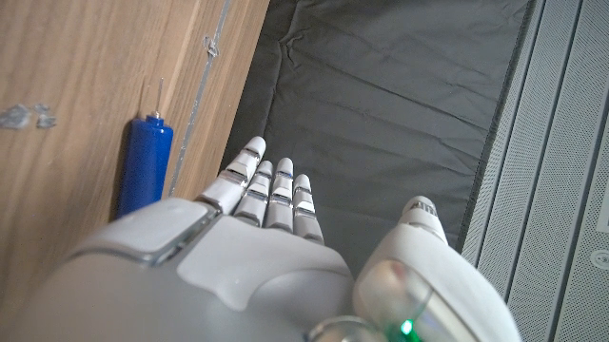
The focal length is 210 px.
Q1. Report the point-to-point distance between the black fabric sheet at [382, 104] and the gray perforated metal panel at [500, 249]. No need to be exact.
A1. around 46 inches

